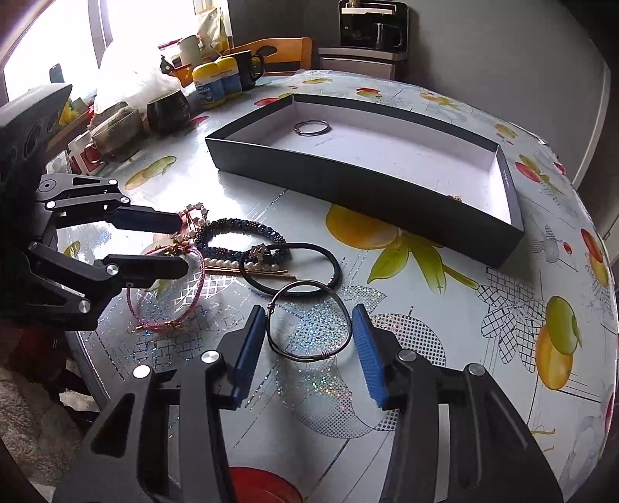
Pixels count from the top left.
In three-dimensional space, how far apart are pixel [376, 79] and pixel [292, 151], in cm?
57.4
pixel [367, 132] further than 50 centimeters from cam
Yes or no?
no
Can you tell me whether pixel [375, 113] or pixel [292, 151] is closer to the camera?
pixel [292, 151]
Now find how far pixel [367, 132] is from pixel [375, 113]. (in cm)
2.9
